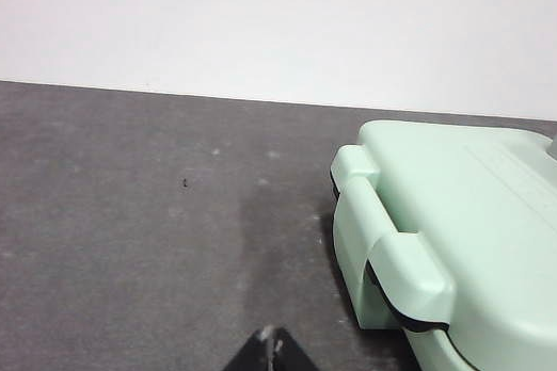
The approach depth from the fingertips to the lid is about 146 millimeters.
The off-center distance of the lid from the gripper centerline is 127 millimeters right.
